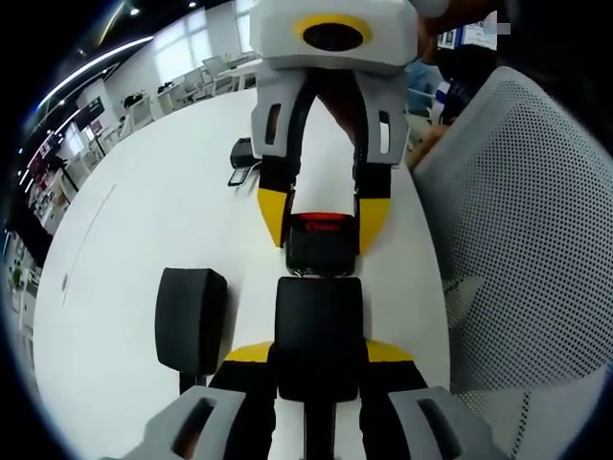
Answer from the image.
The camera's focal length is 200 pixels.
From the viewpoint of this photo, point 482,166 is 0.134 m away.
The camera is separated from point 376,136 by 0.108 m.
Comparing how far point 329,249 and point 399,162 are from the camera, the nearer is point 399,162.
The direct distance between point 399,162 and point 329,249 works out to 0.076 m.
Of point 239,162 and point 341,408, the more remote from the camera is point 239,162.
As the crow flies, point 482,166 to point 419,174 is 0.088 m.
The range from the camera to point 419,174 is 0.216 m.
